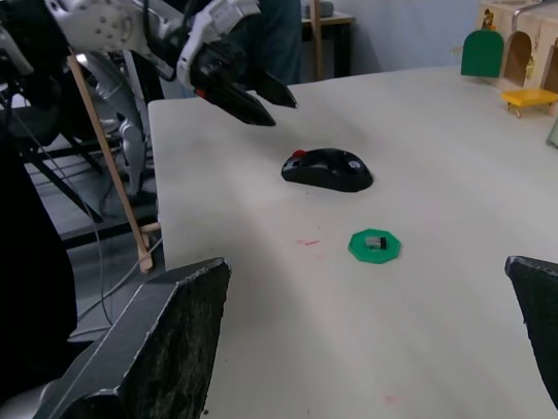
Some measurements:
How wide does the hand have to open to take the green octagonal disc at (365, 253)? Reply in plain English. I'd say 4.6 centimeters.
